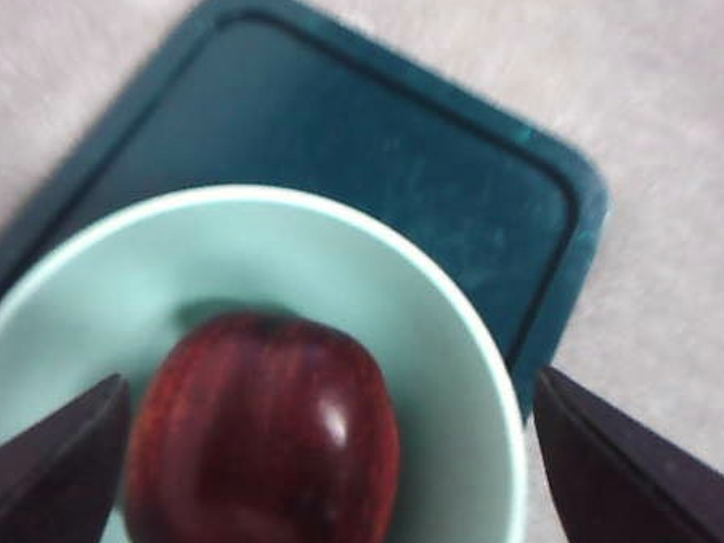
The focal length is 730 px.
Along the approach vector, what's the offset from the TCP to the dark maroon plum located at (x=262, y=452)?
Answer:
~2.8 cm
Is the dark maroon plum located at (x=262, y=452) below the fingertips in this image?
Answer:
yep
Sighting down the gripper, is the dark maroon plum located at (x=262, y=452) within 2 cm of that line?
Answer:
nope
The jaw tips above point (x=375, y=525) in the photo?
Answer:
yep
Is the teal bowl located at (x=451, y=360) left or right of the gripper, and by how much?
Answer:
right: 2.9 cm
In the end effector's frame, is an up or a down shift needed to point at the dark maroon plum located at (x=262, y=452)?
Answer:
down
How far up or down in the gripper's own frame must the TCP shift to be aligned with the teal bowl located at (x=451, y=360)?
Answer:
down: 2.8 cm
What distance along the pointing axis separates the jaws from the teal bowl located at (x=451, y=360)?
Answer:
~5.5 cm
